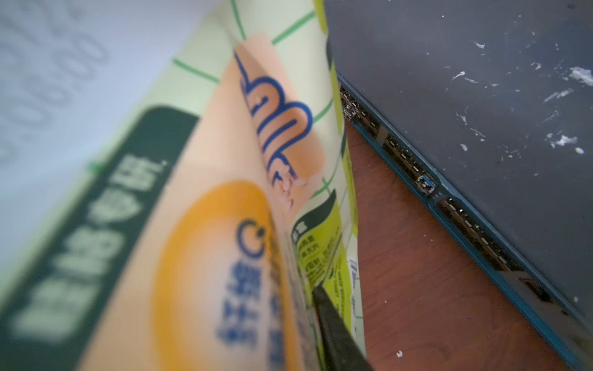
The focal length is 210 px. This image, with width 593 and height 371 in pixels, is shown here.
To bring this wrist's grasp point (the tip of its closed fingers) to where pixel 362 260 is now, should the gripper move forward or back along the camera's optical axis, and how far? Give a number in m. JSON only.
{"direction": "forward", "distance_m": 0.093}

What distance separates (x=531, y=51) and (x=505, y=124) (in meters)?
0.073

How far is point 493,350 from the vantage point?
6.00 inches

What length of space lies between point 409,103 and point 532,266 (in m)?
0.135

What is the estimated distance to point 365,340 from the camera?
0.168 meters

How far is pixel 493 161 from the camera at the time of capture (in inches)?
6.10

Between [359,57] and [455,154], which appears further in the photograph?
[359,57]

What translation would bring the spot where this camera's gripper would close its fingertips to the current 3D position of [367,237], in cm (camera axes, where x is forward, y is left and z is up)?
(9.9, -7.0, 0.3)

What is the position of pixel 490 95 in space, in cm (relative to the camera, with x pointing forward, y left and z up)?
(17.1, -16.9, 6.6)

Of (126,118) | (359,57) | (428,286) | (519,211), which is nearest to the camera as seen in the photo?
(126,118)

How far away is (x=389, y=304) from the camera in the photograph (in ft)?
0.568

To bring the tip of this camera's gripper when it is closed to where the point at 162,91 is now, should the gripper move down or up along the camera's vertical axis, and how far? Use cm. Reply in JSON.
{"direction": "up", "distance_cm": 7.0}

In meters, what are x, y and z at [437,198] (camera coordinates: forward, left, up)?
(0.173, -0.126, -0.013)

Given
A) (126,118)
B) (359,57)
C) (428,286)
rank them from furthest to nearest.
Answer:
(359,57), (428,286), (126,118)

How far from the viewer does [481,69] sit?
18.0cm

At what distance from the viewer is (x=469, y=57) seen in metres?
0.186

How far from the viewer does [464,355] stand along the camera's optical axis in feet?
0.507

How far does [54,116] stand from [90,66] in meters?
0.011

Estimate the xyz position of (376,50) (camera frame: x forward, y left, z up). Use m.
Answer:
(0.207, -0.090, 0.122)

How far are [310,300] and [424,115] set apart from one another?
6.81 inches

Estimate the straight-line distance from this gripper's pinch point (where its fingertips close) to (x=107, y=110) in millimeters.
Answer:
93

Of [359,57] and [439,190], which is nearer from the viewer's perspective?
[439,190]

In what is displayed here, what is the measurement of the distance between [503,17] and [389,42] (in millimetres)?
100

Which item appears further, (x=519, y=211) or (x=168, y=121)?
(x=519, y=211)

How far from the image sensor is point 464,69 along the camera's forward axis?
18.3cm

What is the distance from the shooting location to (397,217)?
194 mm

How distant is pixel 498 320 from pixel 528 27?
0.232 m
